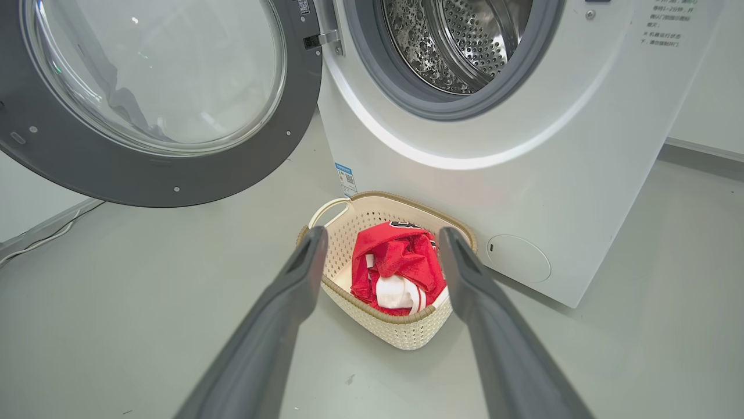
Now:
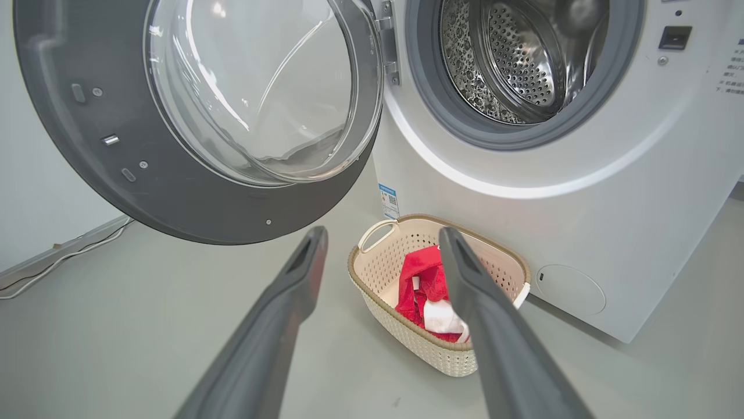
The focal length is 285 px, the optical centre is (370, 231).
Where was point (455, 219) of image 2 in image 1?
[408, 195]
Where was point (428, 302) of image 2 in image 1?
[380, 279]
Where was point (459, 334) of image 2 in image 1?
[409, 308]
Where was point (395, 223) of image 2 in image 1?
[348, 202]
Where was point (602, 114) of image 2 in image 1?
[536, 77]
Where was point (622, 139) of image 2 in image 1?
[556, 101]
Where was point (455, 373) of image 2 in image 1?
[406, 347]
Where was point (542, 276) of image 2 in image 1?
[491, 246]
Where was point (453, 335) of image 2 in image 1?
[404, 309]
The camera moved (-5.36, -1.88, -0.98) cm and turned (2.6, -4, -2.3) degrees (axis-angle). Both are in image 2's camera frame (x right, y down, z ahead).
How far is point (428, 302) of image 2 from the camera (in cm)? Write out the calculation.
In image 1: (380, 279)
Lens distortion: small
With the camera's turn undone = (380, 279) rotated by (-2.6, 4, 2.3) degrees = (398, 293)
Shift in x = 398 - 428 = -30 px
Pixels from centre = 398 - 370 = 28 px
Depth = (focal length × move right - pixels from centre × move ahead) / shift = (285 × (-5.36) - 28 × (-0.98)) / (-30) = (-1527.6 - (-27.44)) / (-30) = -1500.16 / (-30) = 50.0 cm
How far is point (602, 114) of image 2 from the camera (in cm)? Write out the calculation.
In image 1: (536, 77)
Lens distortion: too large to triangulate
Depth by eye ≈ 33.7 cm
